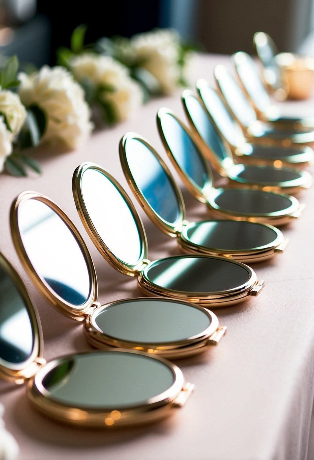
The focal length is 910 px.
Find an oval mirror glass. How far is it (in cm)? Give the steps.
Position in the image: (107, 379)
Endpoints: (35, 382), (174, 376)
Span in the image = √((174 - 35)² + (382 - 376)²) = 139 px
Real span ≈ 5.8 cm
Depth = focal length · real span / span in the image = 910 · 5.8 / 139 = 38.0 cm
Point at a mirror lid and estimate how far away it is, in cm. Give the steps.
Position in the image: (35, 274)
Endpoints: (20, 193), (83, 319)
Span in the image = √((83 - 20)² + (319 - 193)²) = 141 px
Real span ≈ 6.5 cm
Depth = focal length · real span / span in the image = 910 · 6.5 / 141 = 42.0 cm
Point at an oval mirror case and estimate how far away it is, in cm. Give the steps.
Position in the image: (79, 289)
Endpoints: (11, 221), (197, 352)
Span in the image = √((197 - 11)² + (352 - 221)²) = 228 px
Real span ≈ 10.6 cm
Depth = focal length · real span / span in the image = 910 · 10.6 / 228 = 42.3 cm
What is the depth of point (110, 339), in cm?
40.8
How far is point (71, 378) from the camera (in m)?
0.380
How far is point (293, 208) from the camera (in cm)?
56.8
